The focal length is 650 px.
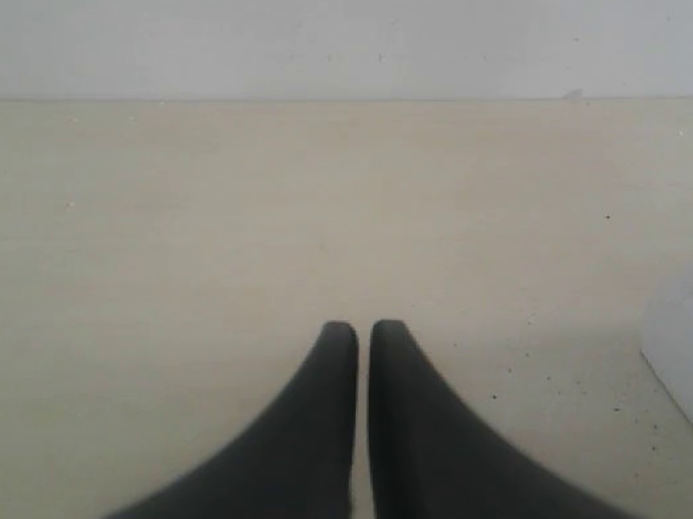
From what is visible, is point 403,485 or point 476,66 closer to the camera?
point 403,485

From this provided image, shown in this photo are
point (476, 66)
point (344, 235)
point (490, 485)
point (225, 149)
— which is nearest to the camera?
point (490, 485)

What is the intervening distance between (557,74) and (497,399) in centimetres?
47.5

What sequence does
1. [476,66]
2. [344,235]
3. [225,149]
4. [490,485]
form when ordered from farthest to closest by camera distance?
1. [476,66]
2. [225,149]
3. [344,235]
4. [490,485]

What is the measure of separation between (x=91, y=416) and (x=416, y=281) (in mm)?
221

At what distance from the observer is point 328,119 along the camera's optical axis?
2.209ft

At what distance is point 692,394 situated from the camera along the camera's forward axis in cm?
36.0

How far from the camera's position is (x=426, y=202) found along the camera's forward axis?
545 millimetres

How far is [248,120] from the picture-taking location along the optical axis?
0.665m

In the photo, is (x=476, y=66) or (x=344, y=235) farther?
(x=476, y=66)

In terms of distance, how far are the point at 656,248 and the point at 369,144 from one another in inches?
10.85

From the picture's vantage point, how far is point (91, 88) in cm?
68.6

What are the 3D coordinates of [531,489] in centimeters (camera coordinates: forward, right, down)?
(6.5, 1.8, 2.3)

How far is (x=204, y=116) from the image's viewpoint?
67.1cm

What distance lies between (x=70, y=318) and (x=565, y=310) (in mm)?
323

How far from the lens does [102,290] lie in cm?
44.5

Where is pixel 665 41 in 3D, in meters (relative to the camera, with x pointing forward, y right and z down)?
(0.705, 0.355, -0.242)

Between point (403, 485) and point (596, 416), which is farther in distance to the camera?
point (596, 416)

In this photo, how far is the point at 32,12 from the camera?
63.4cm

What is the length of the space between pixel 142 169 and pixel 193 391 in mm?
272

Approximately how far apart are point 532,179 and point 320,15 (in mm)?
275

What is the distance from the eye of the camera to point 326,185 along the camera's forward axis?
0.562m

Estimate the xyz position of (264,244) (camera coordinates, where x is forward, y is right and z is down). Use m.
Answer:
(0.490, -0.062, -0.012)
